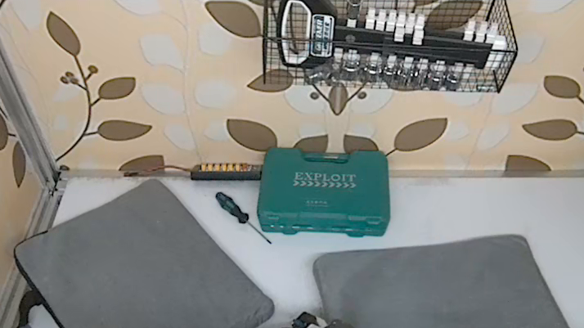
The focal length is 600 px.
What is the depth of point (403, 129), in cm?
118.6
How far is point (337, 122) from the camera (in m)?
1.174
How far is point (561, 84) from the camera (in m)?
1.095
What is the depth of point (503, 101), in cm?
113.3
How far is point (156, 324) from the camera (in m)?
0.972
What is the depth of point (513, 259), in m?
1.082
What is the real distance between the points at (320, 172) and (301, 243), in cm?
15.1
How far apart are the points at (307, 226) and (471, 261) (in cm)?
30.0
